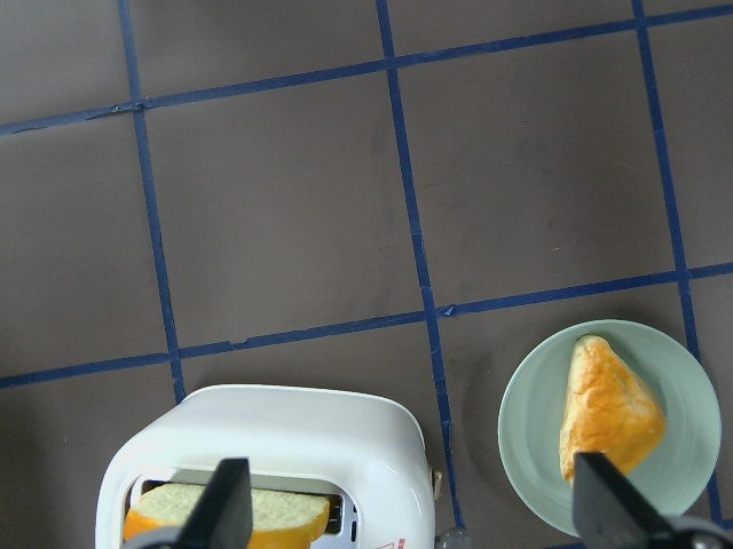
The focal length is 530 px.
Question: In this photo, does the surface at column 197, row 184 lie less than 9 inches from the point the shot was taken from?
Answer: Nope.

Question: In this photo, does the surface at column 420, row 41 lie less than 30 inches from the point the shot was taken from?
Answer: Yep.

Question: In this photo, does the surface at column 343, row 143 lie less than 8 inches from the point the shot was taken from?
Answer: Nope.

